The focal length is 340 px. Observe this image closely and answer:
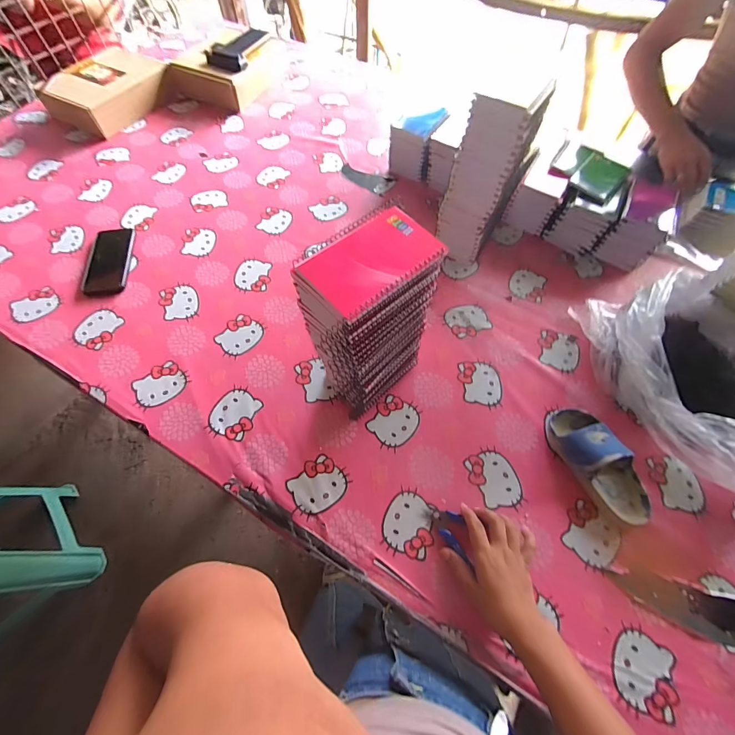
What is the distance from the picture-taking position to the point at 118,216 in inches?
29.94

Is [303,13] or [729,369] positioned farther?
[303,13]

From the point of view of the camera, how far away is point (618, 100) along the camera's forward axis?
51.31 inches

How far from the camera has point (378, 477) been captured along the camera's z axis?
515mm

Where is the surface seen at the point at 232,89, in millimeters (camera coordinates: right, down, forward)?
(-359, -743, 911)

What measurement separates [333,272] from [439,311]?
14.76 inches

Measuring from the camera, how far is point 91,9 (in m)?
1.02

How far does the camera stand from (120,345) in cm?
61.3

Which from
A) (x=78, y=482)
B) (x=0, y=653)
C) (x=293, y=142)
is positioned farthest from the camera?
(x=78, y=482)

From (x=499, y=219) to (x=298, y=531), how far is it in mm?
753

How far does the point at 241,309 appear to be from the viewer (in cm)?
65.3

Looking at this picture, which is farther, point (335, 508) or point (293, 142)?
point (293, 142)

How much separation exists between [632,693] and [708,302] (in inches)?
22.88

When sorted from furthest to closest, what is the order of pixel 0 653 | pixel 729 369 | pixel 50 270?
pixel 0 653 → pixel 50 270 → pixel 729 369

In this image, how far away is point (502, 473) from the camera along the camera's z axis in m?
0.52

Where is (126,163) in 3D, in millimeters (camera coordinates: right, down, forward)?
(-599, -506, 847)

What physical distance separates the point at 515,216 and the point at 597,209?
15.0 centimetres

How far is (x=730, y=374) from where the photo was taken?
544mm

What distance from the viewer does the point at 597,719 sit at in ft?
1.06

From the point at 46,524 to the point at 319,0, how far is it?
96.14 inches

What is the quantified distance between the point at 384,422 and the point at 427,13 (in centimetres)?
195.0

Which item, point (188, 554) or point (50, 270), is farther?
point (188, 554)

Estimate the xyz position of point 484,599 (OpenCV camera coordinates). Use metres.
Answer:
(0.138, 0.272, 0.400)
